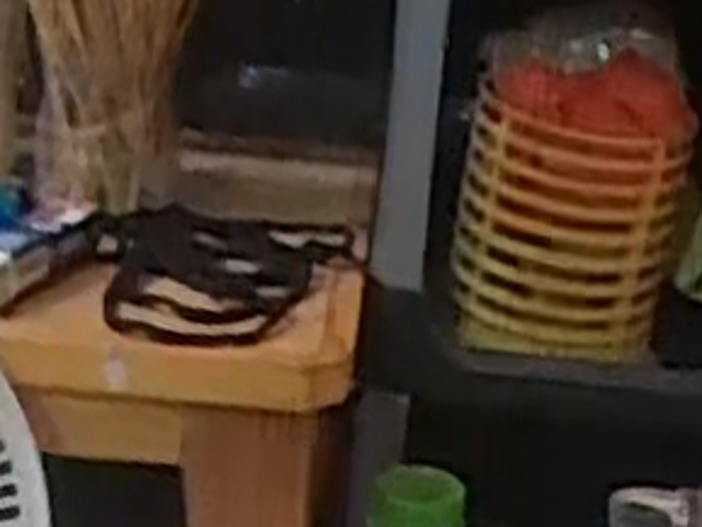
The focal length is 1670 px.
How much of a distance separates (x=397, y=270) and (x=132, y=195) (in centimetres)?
13.6

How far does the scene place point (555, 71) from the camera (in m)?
0.837

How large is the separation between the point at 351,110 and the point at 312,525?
36.5 centimetres

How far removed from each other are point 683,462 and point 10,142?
409mm

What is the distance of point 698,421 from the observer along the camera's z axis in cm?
79.2

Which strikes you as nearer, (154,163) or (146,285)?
(146,285)

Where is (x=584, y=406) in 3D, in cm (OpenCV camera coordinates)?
(11.0, 6.7, 78.2)

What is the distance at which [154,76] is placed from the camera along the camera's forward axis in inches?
32.07

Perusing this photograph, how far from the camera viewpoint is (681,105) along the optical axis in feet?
2.803

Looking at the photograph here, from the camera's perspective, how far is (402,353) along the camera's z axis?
0.788 meters

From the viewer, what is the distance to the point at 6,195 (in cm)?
74.9

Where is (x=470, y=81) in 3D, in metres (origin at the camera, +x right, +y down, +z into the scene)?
(0.065, -0.098, 0.911)

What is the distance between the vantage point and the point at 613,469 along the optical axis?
0.806 metres

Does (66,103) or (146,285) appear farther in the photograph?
(66,103)

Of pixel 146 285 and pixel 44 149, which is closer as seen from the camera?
pixel 146 285

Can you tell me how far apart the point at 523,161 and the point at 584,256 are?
0.059m

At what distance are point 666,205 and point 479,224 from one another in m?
0.103

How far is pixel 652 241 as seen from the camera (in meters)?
0.870

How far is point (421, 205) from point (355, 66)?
0.206 metres

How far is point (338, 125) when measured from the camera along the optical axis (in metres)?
1.063

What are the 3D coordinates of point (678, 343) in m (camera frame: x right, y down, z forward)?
(0.177, 0.043, 0.895)
